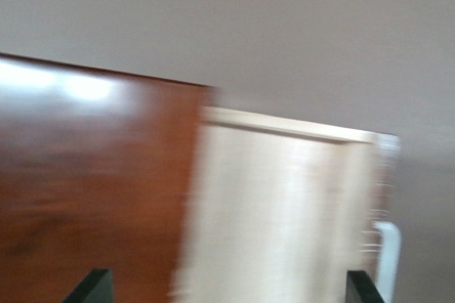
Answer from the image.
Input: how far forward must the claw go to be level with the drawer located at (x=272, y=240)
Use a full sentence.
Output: Ignoring sideways offset, the drawer located at (x=272, y=240) is ahead of the fingertips along the gripper's axis by 0.23 meters.
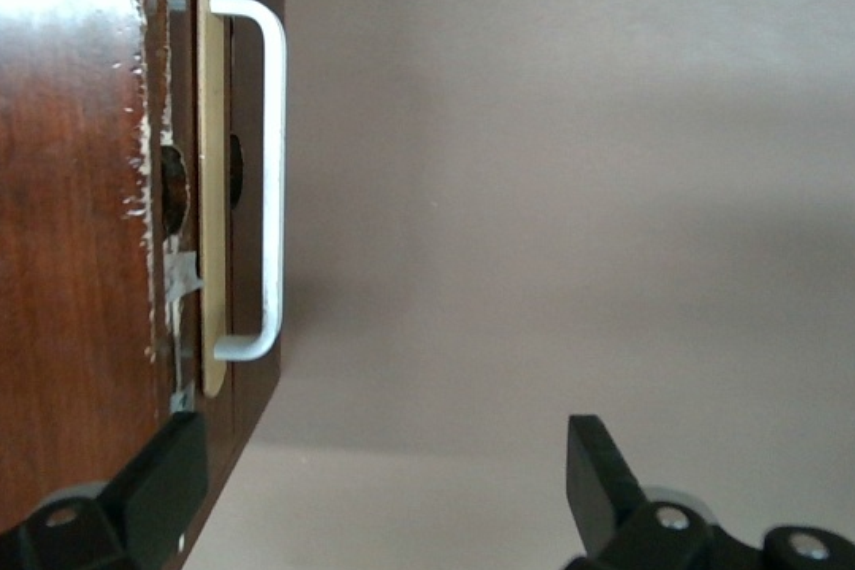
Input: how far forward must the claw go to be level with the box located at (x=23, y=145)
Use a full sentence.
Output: Ignoring sideways offset, the box located at (x=23, y=145) is ahead of the fingertips along the gripper's axis by 0.06 meters.
